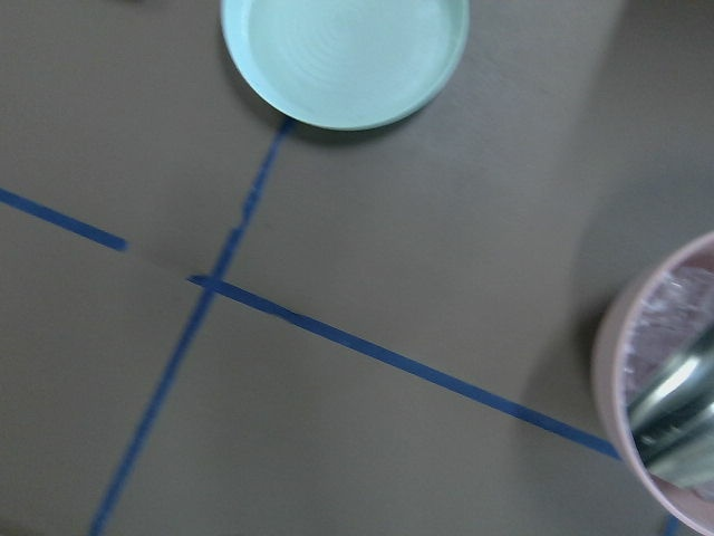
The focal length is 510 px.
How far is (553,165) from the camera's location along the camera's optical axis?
1.327 ft

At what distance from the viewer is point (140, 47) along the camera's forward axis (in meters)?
0.412

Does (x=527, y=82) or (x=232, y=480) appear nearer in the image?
(x=232, y=480)

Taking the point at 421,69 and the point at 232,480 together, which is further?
the point at 421,69

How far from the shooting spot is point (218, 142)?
1.315ft

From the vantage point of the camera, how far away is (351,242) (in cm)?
39.4

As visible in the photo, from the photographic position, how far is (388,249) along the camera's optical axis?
395 mm

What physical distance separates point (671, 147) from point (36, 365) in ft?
1.716

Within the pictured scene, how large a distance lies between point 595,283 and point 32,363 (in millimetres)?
435

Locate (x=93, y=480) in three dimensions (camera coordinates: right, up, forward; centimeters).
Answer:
(-19.5, -15.8, 37.9)

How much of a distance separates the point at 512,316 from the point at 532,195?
0.095 meters

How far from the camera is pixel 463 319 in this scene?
39.1cm

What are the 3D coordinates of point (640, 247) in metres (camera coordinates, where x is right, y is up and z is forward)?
(0.220, 0.015, 0.399)

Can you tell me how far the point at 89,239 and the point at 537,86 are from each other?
37.2 cm

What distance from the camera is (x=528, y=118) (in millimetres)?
409

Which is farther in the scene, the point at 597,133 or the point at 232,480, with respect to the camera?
the point at 597,133

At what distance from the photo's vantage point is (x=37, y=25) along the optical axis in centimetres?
40.8

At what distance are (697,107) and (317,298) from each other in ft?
1.121

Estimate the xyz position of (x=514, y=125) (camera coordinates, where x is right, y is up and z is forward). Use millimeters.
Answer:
(125, 111, 408)

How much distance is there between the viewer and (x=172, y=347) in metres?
0.386

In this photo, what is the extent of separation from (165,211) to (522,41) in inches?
12.35
